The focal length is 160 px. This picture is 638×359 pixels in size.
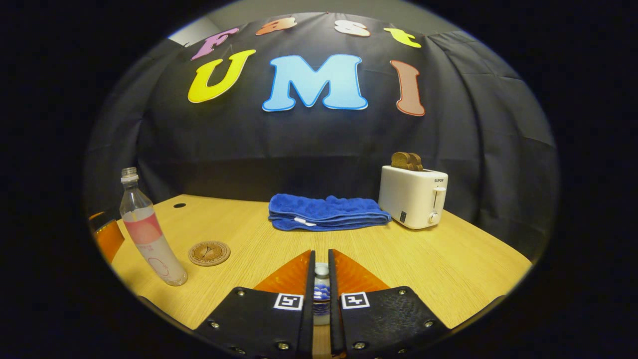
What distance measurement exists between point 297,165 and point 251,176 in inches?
6.95

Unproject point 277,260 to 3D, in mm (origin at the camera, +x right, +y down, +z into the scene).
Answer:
(-76, 154, 247)

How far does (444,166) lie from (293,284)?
737mm

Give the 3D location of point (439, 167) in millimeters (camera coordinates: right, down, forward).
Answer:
(524, -83, 553)

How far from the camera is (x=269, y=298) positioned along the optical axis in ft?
0.204

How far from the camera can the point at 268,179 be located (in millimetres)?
546

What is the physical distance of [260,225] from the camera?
1.283 ft

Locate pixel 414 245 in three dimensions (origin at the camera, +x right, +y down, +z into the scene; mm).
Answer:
(208, 153, 280)

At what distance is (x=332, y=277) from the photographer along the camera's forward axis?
0.314 feet

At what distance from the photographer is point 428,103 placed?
1.637ft

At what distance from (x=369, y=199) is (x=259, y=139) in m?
0.466

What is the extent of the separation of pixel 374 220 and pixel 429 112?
1.916 ft

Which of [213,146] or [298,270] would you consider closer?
[298,270]

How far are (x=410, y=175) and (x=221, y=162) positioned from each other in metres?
0.630

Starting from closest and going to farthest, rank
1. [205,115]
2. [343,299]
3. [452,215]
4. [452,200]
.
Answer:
[343,299], [452,215], [205,115], [452,200]

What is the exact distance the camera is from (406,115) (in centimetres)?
51.0

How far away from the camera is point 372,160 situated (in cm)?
54.2

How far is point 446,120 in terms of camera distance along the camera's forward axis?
496mm

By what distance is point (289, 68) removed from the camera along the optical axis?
448 millimetres

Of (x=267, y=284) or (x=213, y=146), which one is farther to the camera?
(x=213, y=146)

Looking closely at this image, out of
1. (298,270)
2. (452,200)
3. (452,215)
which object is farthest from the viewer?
(452,200)

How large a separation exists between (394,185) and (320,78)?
0.496 metres

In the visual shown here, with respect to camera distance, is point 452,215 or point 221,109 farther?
point 221,109
